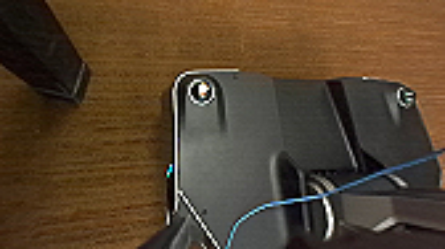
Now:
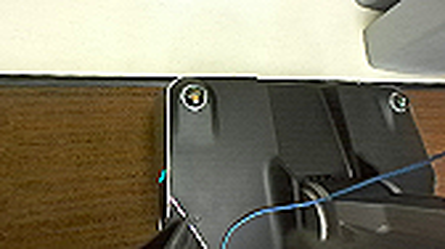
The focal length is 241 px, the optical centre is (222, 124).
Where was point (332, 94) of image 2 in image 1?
[337, 87]
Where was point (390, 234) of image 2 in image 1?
[397, 226]
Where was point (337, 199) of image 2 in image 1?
[343, 194]
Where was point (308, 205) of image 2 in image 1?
[315, 199]
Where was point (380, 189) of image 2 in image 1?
[386, 183]
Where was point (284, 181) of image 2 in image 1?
[290, 174]
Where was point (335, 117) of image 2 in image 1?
[340, 112]
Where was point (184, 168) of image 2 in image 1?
[192, 161]
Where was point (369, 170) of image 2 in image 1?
[374, 165]
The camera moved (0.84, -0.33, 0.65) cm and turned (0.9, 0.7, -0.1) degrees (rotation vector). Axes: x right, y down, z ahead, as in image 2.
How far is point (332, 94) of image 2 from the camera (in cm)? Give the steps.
In image 1: (337, 87)
Lens distortion: small
With the camera's turn undone = (337, 87) rotated by (-0.9, -0.7, 0.1) degrees = (333, 91)
Disparity in y = 91 - 94 = -3 px, too small to triangulate
Estimated depth ≈ 60.2 cm
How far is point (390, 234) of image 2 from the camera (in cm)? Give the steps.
In image 1: (397, 226)
Lens distortion: small
With the camera's turn undone = (397, 226) rotated by (-0.9, -0.7, 0.1) degrees = (394, 230)
Disparity in x = 394 - 390 = 4 px, too small to triangulate
Estimated depth ≈ 31.4 cm
